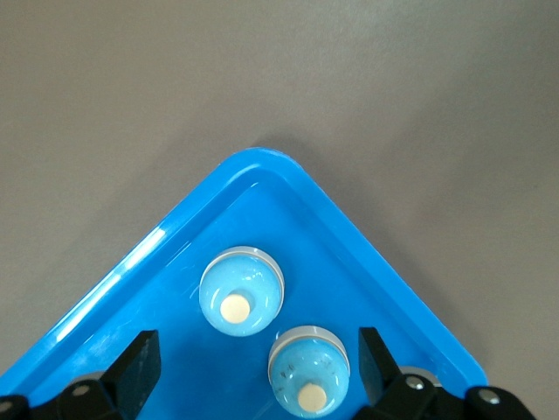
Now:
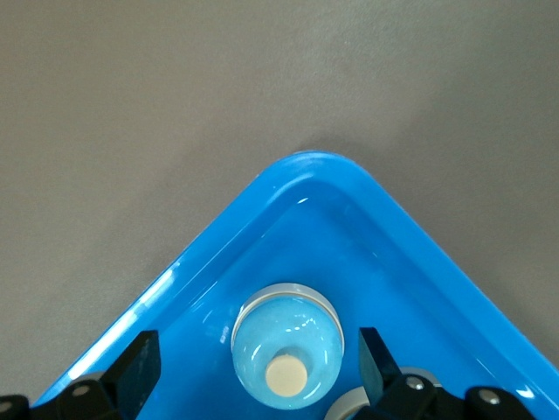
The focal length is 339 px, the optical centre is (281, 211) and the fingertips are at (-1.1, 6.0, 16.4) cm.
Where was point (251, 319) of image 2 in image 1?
[214, 270]
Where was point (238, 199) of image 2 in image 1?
[205, 181]
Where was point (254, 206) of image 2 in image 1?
[217, 187]
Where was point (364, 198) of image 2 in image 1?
[296, 184]
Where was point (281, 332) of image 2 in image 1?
[235, 279]
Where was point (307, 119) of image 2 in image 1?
[262, 121]
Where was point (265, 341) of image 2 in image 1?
[223, 285]
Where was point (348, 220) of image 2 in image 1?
[288, 202]
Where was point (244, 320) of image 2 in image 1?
[209, 271]
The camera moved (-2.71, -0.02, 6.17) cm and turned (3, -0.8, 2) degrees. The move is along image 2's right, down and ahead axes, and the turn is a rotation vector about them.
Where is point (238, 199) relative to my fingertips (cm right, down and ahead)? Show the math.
In image 1: (205, 181)
Lens distortion: small
Corrected for the turn = (205, 181) rotated by (-3, 0.8, -2) degrees = (209, 201)
Parallax in x = 209 − 238 = -29 px
Pixels from centre = 209 − 281 = -72 px
Depth = (focal length × move right − pixels from centre × move ahead) ÷ parallax = (339 × (-2.71) − (-72) × 6.17) ÷ (-29) = (-918.69 − (-444.24)) ÷ (-29) = -474.45 ÷ (-29) = 16.4 cm
Right of the camera = (x − centre x) × depth ÷ focal length = (238 − 281) × 16.4 ÷ 339 = -2.1 cm
Down from the camera = (y − centre y) × depth ÷ focal length = (199 − 211) × 16.4 ÷ 339 = -0.6 cm
Offset = (right, down, depth) − fingertips = (-2.1, -0.6, 16.4) − (-1.1, 6.0, 16.4) = (-1.0, -6.6, 0.0) cm
Would closing now pinch that exact spot? no
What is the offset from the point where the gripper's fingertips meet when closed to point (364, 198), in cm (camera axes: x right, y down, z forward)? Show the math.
In image 1: (296, 184)
Lens distortion: small
Corrected for the turn = (296, 184) rotated by (-3, 0.8, -2) degrees = (300, 201)
Parallax in x = 300 − 364 = -64 px
Pixels from centre = 300 − 281 = 19 px
Depth = (focal length × move right − pixels from centre × move ahead) ÷ parallax = (339 × (-2.71) − 19 × 6.17) ÷ (-64) = (-918.69 − 117.23) ÷ (-64) = -1035.92 ÷ (-64) = 16.2 cm
Right of the camera = (x − centre x) × depth ÷ focal length = (364 − 281) × 16.2 ÷ 339 = 4.0 cm
Down from the camera = (y − centre y) × depth ÷ focal length = (198 − 211) × 16.2 ÷ 339 = -0.6 cm
Offset = (right, down, depth) − fingertips = (4.0, -0.6, 16.2) − (-1.1, 6.0, 16.4) = (5.1, -6.6, -0.2) cm
Would closing now pinch that exact spot? no
